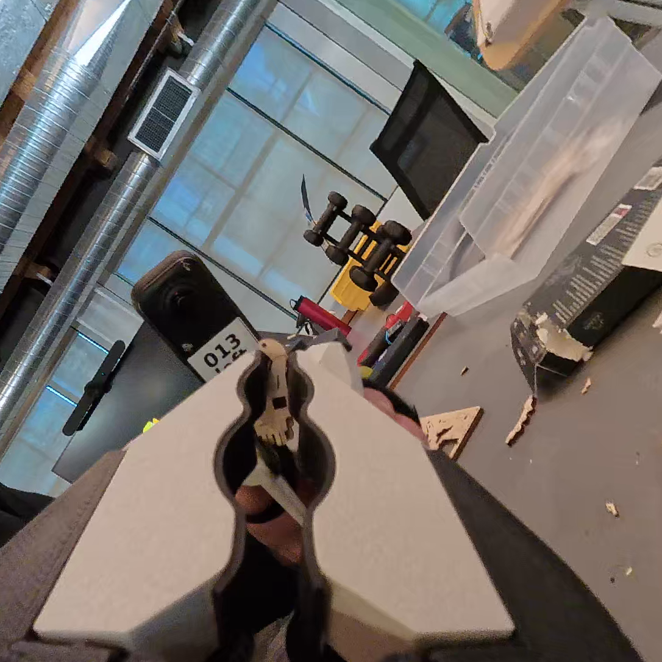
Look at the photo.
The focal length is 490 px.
Operator: How far is the surface at (237, 55) from where the picture was taken? Measure in cm. Just the number.
Robot: 493.2
Operator: What's the camera's distance to the surface at (605, 377)? Measure in cm. Just the number.
Robot: 32.2
Operator: When you look at this photo, can you tell me which of the two, the surface at (343, 568) or the surface at (97, 77), is positioned farther away from the camera that took it?
Robot: surface at (97, 77)
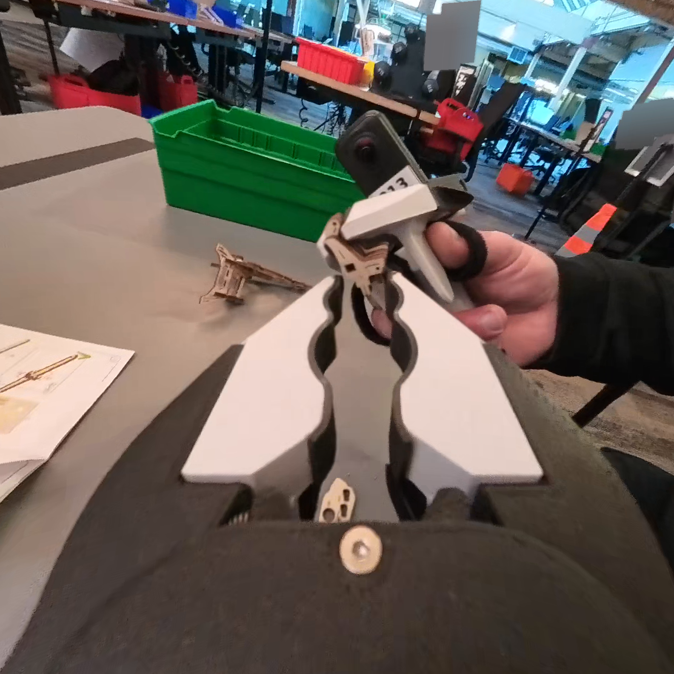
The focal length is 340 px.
Operator: How far is the surface at (29, 24) from where the picture was taken? Measure in cm. Just the number.
Robot: 410.0
Operator: What's the camera's distance to the surface at (15, 511)? Measure in cm. Just the number.
Robot: 19.8
Operator: When you look at this photo, can you tell me which of the two, the surface at (33, 151) or the surface at (515, 253), is positioned farther away from the camera that took it?
Robot: surface at (33, 151)
